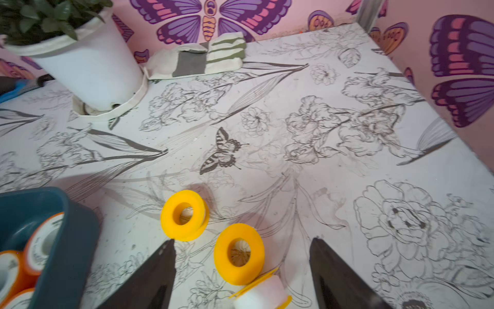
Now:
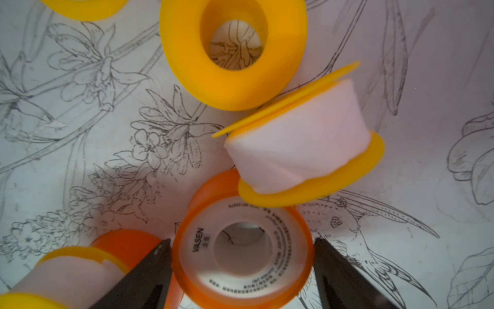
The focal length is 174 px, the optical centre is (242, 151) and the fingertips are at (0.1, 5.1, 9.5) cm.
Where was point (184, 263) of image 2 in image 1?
out of view
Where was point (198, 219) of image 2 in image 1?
out of view
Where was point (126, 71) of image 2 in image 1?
[194, 262]
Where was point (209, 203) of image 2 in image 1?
out of view
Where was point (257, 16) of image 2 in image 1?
[248, 241]
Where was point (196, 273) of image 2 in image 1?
out of view
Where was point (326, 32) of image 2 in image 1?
[278, 244]
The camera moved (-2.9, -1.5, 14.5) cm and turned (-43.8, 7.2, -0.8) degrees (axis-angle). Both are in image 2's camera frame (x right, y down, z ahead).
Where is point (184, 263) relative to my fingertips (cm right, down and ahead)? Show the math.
Same point in image 1: out of view, so can't triangulate
Depth by eye ≈ 8.6 cm
Right of the camera ≈ -2.9 cm
Down from the camera ≈ 5.2 cm
From the fingertips = (right, down, depth) − fingertips = (-2.9, 5.2, 8.6) − (0.1, 5.1, 9.5) = (-3.0, 0.1, -0.9) cm
Is that point where the fingertips would close? maybe
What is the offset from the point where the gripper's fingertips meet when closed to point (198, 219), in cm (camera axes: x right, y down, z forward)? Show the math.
Same point in image 1: out of view, so can't triangulate
Depth by eye ≈ 8.3 cm
Right of the camera ≈ -2.1 cm
Down from the camera ≈ 3.0 cm
From the fingertips = (right, down, depth) − fingertips = (-2.1, 3.0, 8.3) − (0.1, 5.1, 9.5) = (-2.2, -2.1, -1.2) cm
Is that point where the fingertips would close? no
